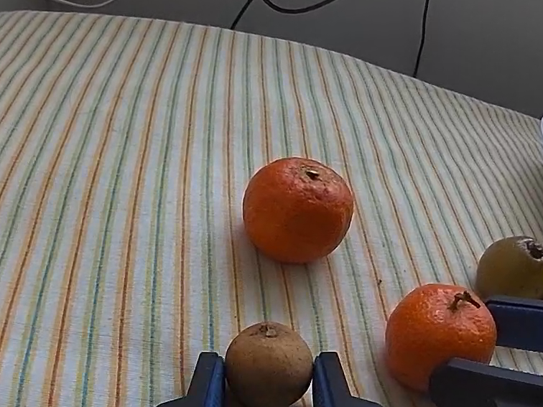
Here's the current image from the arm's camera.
Which way should the kiwi near column 514, row 265 slide to reach the farther side edge of the photo, right or left? Format: JSON
Answer:
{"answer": "left"}
Which sits closer to the frame's right border: the small round brown fruit near column 267, row 357 or the kiwi near column 514, row 265? Format: JSON
Answer:
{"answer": "the kiwi"}
To grab the striped cloth near column 52, row 253, should the gripper move toward the left or right side of the image? Format: JSON
Answer:
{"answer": "left"}
